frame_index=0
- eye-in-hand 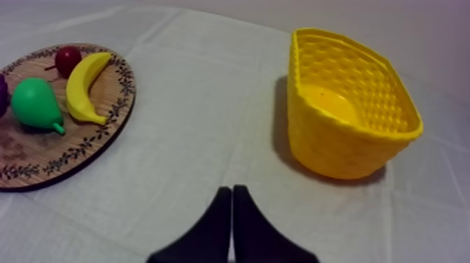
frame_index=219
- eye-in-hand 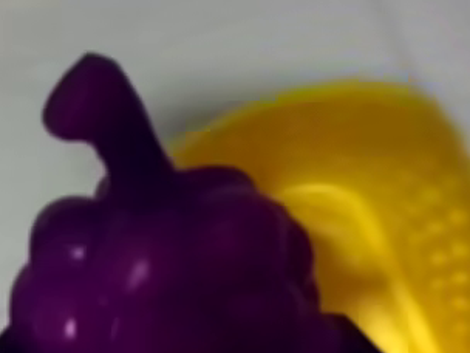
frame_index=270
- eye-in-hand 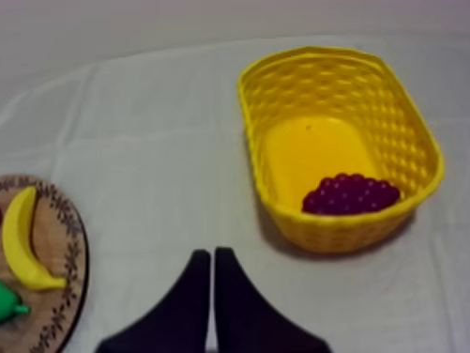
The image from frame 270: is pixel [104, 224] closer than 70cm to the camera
yep
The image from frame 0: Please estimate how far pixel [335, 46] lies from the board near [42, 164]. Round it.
46cm
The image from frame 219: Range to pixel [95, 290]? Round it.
10cm
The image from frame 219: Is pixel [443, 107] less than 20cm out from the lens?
nope
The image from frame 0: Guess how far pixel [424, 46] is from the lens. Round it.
55cm
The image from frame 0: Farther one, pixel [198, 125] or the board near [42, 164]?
pixel [198, 125]
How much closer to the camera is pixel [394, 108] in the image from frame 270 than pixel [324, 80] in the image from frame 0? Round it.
8cm
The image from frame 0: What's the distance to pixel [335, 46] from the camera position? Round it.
42cm
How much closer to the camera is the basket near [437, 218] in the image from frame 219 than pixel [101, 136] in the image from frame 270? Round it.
22cm
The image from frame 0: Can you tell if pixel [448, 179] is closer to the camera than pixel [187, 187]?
nope
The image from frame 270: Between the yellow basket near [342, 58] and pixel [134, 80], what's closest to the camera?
the yellow basket near [342, 58]
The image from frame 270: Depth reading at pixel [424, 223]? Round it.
38cm
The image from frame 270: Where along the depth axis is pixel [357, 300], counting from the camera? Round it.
34cm
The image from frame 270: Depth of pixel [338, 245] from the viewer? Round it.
33cm
